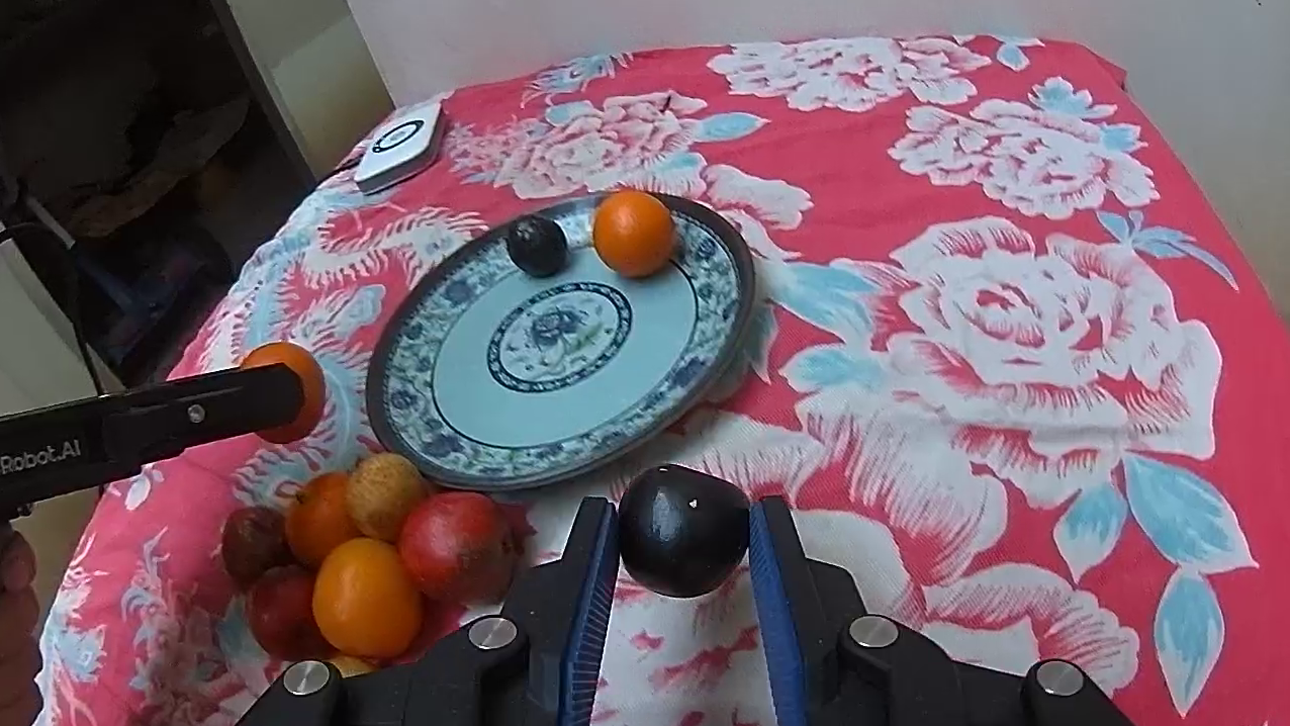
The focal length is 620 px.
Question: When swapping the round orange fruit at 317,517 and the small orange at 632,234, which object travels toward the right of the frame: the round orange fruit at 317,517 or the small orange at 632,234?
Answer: The round orange fruit.

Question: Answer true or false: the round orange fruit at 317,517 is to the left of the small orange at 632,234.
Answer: True.

